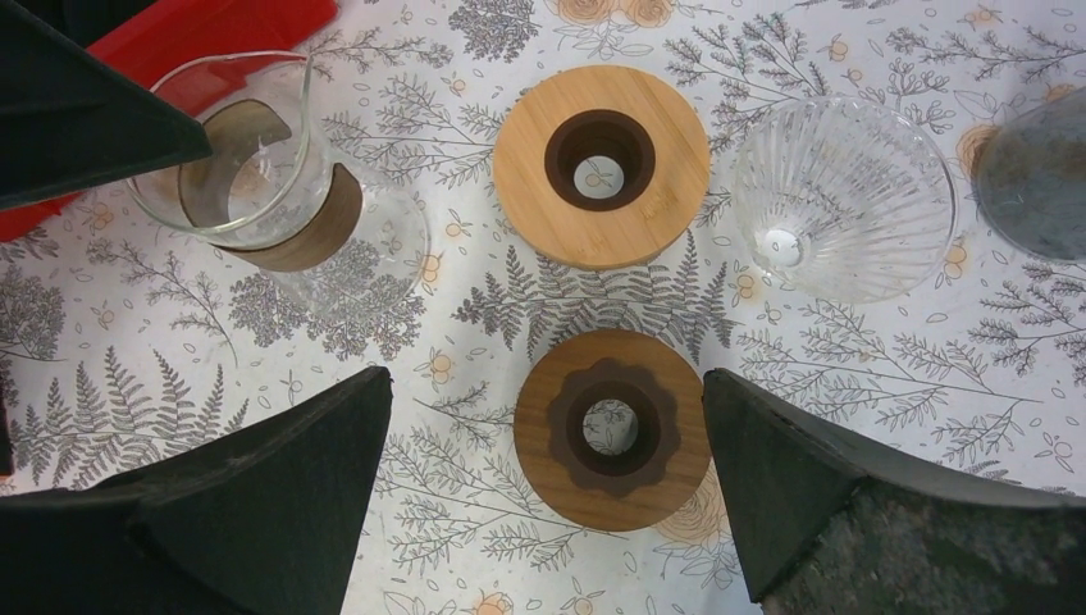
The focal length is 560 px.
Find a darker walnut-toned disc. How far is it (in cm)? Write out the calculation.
Pixel: (612, 492)
Edges: (598, 330), (621, 529)
Span in the image = √((621 − 598)² + (529 − 330)²) = 200 px
Physical span ≈ 9.8 cm
Depth = focal length × physical span ÷ span in the image = 560 × 9.8 ÷ 200 = 27.4 cm
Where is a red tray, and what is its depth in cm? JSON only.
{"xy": [182, 31], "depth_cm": 29.2}
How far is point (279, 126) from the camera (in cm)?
21.4
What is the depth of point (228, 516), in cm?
7.6
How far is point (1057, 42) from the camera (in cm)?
32.8
